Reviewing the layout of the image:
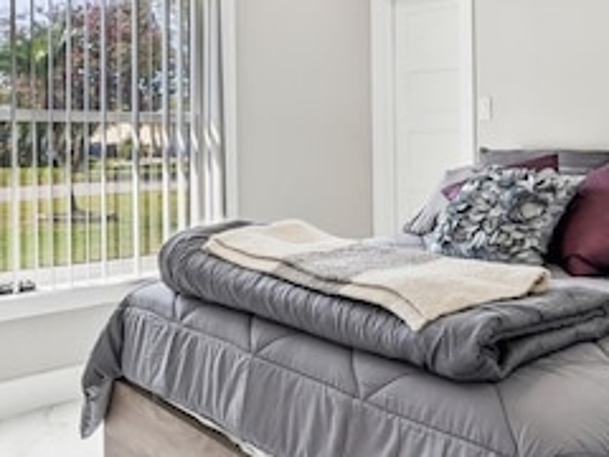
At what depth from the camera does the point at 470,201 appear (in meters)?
2.57

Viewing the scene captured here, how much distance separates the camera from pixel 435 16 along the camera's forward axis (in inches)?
167

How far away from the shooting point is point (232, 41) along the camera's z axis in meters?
3.85

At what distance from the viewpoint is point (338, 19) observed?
4325mm

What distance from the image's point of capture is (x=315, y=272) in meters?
1.69

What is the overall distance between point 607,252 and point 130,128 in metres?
2.38

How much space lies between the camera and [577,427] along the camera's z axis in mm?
1174

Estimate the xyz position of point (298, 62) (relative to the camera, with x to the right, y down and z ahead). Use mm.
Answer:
(-33, -1007, 4166)

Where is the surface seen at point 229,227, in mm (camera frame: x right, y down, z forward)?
(-227, -16, 2240)

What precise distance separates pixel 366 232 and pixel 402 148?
585 millimetres

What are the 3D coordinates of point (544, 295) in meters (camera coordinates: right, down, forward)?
(0.50, 0.13, 1.48)

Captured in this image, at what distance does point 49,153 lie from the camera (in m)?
3.37

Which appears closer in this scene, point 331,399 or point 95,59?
point 331,399

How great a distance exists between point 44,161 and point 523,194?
85.9 inches

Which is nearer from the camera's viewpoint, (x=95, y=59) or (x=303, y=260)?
(x=303, y=260)

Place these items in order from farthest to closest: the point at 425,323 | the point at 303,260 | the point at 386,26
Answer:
1. the point at 386,26
2. the point at 303,260
3. the point at 425,323

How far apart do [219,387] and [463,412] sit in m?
0.74

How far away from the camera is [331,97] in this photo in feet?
14.2

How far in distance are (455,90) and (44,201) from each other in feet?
7.79

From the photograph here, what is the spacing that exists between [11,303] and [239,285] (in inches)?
73.3

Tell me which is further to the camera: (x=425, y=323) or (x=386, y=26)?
(x=386, y=26)

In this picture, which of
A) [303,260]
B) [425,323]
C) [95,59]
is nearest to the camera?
[425,323]

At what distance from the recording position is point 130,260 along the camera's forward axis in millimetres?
3766
